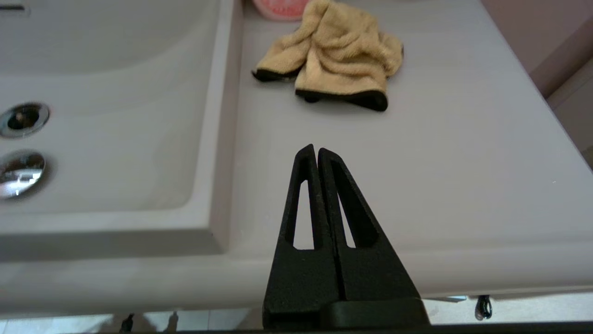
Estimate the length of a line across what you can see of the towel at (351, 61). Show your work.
True span ≈ 13.8 cm
Edges: (283, 36), (391, 76)
Span in pixels = √((391 - 283)² + (76 - 36)²) = 115 px
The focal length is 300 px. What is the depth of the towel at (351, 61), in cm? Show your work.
Depth = focal length · true span / span in pixels = 300 · 13.8 / 115 = 36.0 cm
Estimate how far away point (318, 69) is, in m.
0.337
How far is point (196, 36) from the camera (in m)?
0.388
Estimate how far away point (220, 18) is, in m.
0.341
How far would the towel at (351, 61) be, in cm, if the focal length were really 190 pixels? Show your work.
Depth = focal length · true span / span in pixels = 190 · 13.8 / 115 = 22.8 cm
